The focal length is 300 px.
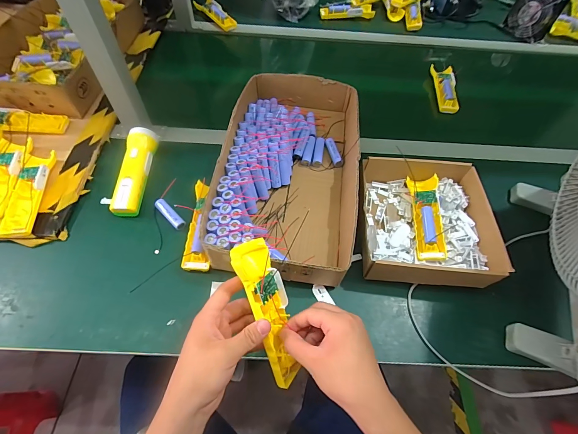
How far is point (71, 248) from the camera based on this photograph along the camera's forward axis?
493 mm

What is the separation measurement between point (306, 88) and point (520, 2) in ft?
2.597

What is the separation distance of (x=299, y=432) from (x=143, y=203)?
485 millimetres

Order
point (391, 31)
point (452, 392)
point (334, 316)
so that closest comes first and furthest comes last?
point (334, 316), point (391, 31), point (452, 392)

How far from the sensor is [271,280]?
341 mm

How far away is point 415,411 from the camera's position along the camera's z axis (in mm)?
1050

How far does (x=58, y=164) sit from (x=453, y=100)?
33.50 inches

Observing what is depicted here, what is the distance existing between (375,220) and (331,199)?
0.087 m

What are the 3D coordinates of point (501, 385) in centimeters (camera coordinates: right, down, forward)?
(80.6, 63.8, 114.3)

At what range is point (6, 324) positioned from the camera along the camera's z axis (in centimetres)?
42.8

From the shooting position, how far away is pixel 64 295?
454mm

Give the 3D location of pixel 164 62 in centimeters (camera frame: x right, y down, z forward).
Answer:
(-37.0, -45.7, 89.2)

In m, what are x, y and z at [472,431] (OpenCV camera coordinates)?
(0.623, 0.730, 1.024)

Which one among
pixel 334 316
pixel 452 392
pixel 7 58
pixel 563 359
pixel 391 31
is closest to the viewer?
pixel 334 316

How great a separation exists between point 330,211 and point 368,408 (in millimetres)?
328

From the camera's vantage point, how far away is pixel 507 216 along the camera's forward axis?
57.4cm

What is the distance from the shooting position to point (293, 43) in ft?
3.349

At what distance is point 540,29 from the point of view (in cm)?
88.9

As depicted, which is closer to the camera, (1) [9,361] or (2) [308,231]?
(2) [308,231]

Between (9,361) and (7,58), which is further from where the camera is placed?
(9,361)

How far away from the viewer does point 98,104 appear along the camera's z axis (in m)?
0.655

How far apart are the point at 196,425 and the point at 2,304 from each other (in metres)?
0.372

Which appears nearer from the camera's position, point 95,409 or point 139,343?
point 139,343
